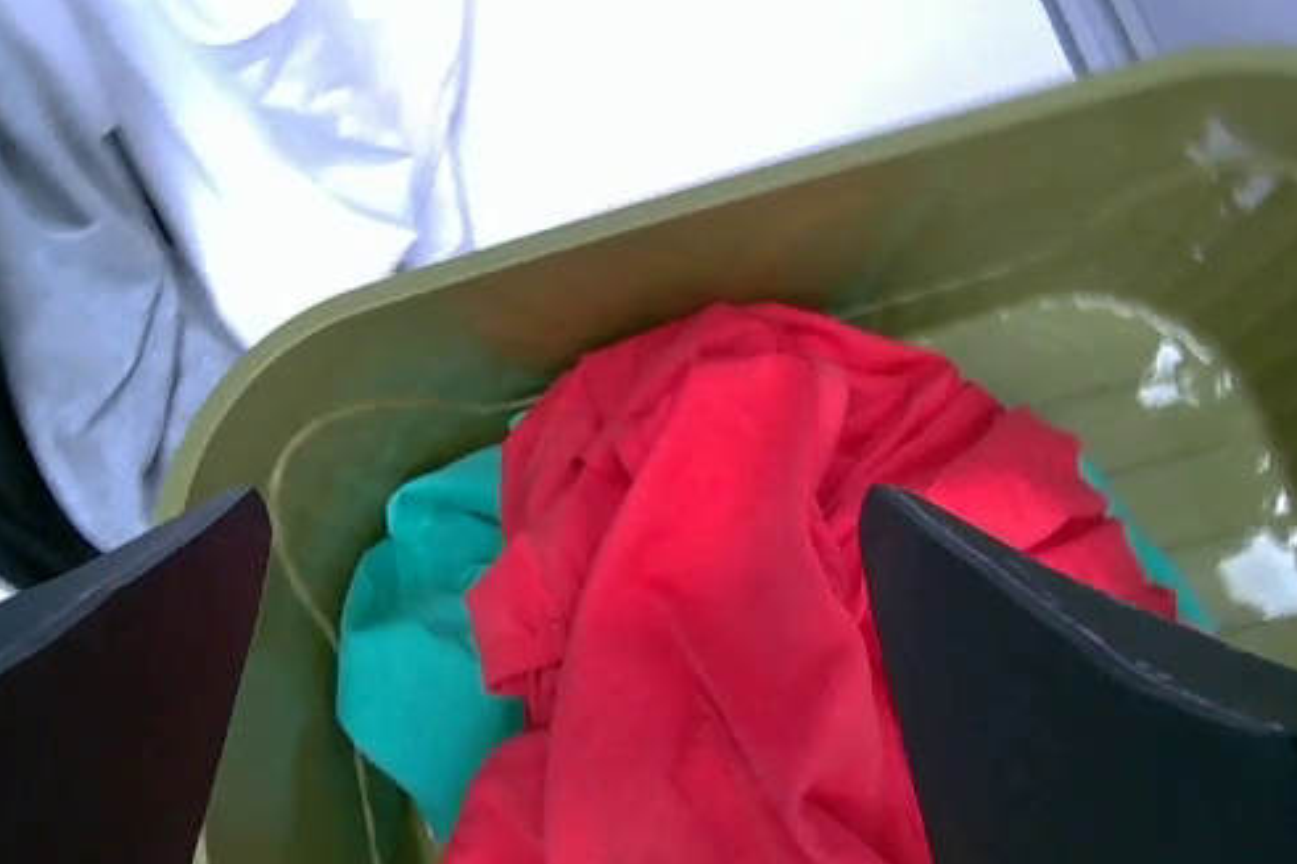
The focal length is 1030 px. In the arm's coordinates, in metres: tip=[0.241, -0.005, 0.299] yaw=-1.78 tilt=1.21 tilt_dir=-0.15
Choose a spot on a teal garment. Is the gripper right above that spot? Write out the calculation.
Teal garment: pixel (421, 643)
Spot straight below the gripper: (646, 615)
Error right in the image ~ -0.079 m
Error up in the image ~ -0.003 m
Image right, in the arm's axes = (cos(yaw), sin(yaw)) = (cos(-1.78), sin(-1.78)) = (-0.208, -0.978)
Image up, in the arm's axes = (-sin(yaw), cos(yaw)) = (0.978, -0.208)
Move = error right * image right + error up * image up = -0.079 * (-0.208, -0.978) + (-0.003) * (0.978, -0.208) = (0.013, 0.078) m
Target = tip + move = (0.241, -0.005) + (0.013, 0.078) = (0.254, 0.073) m
Distance to move = sqrt(0.013**2 + 0.078**2) = 0.079 m
Lined up (within 0.02 m)? 0.079 >= 0.02, so no
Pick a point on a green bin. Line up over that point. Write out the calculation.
Green bin: pixel (777, 194)
Spot straight below the gripper: (646, 615)
Error right in the image ~ 0.042 m
Error up in the image ~ 0.115 m
Image right, in the arm's axes = (cos(yaw), sin(yaw)) = (cos(-1.78), sin(-1.78)) = (-0.208, -0.978)
Image up, in the arm's axes = (-sin(yaw), cos(yaw)) = (0.978, -0.208)
Move = error right * image right + error up * image up = 0.042 * (-0.208, -0.978) + 0.115 * (0.978, -0.208) = (0.104, -0.065) m
Target = tip + move = (0.241, -0.005) + (0.104, -0.065) = (0.345, -0.070) m
Distance to move = sqrt(0.104**2 + (-0.065)**2) = 0.123 m
Lined up to begin with (within 0.02 m)? 0.123 >= 0.02, so no
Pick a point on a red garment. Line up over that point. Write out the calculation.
Red garment: pixel (751, 616)
Spot straight below the gripper: (646, 615)
Error right in the image ~ 0.028 m
Error up in the image ~ -0.002 m
Image right, in the arm's axes = (cos(yaw), sin(yaw)) = (cos(-1.78), sin(-1.78)) = (-0.208, -0.978)
Image up, in the arm's axes = (-sin(yaw), cos(yaw)) = (0.978, -0.208)
Move = error right * image right + error up * image up = 0.028 * (-0.208, -0.978) + (-0.002) * (0.978, -0.208) = (-0.008, -0.027) m
Target = tip + move = (0.241, -0.005) + (-0.008, -0.027) = (0.233, -0.032) m
Distance to move = sqrt((-0.008)**2 + (-0.027)**2) = 0.028 m
Lined up to begin with (within 0.02 m)? 0.028 >= 0.02, so no
